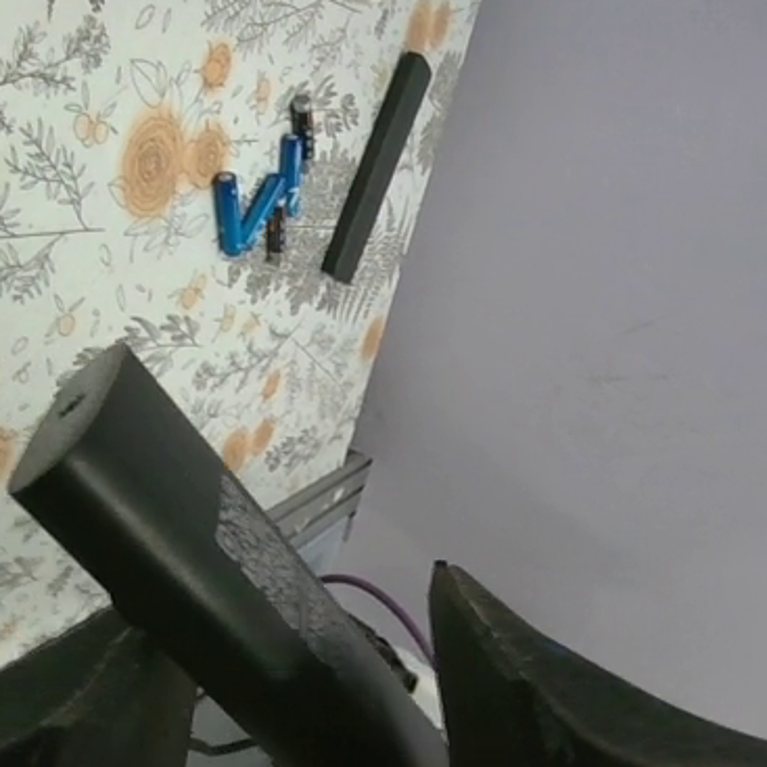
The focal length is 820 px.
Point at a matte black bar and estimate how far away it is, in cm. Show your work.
Pixel: (412, 74)
Edge pixels: (335, 276), (419, 58)
Span in pixels = √((419 − 335)² + (276 − 58)²) = 234 px
Actual span ≈ 14.9 cm
Depth = focal length × actual span / span in pixels = 820 × 14.9 / 234 = 52.2 cm
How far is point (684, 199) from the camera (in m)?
0.635
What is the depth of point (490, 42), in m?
0.658
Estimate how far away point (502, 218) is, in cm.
69.0
